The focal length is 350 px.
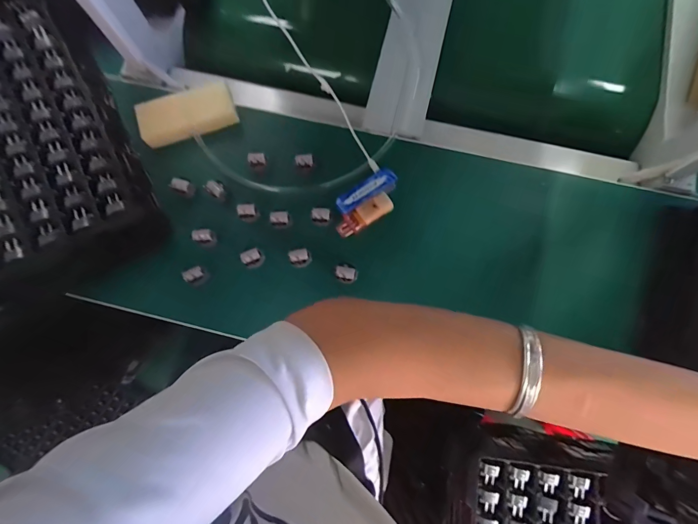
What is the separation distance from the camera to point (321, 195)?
17.06 inches

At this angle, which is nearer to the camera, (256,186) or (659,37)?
(256,186)

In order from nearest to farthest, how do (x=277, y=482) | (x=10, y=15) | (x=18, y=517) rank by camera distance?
(x=18, y=517), (x=277, y=482), (x=10, y=15)

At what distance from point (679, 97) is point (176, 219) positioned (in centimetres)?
67.1

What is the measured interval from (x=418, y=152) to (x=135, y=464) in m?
0.447

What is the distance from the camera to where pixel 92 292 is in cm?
43.3

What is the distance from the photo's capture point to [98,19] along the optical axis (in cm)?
37.1

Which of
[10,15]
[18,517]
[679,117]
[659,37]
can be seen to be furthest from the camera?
[659,37]

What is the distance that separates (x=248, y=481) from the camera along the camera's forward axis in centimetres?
16.9

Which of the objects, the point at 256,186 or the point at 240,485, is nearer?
the point at 240,485

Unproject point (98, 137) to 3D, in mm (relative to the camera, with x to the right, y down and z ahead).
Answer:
(-300, -149, 417)

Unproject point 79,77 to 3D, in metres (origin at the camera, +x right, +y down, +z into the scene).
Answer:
(-0.331, -0.227, 0.428)

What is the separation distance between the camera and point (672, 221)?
41.0 centimetres

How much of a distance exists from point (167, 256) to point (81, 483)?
0.370 meters

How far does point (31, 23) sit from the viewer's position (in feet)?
1.441

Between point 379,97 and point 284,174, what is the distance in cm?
16.5

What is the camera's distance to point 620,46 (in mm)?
500

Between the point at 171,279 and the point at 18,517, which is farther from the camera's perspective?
the point at 171,279

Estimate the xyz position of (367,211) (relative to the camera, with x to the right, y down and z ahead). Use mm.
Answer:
(22, -60, 416)

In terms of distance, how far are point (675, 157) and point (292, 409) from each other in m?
0.551

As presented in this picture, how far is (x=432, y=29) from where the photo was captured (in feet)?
1.588

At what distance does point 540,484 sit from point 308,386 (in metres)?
0.449

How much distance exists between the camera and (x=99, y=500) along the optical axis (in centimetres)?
12.9
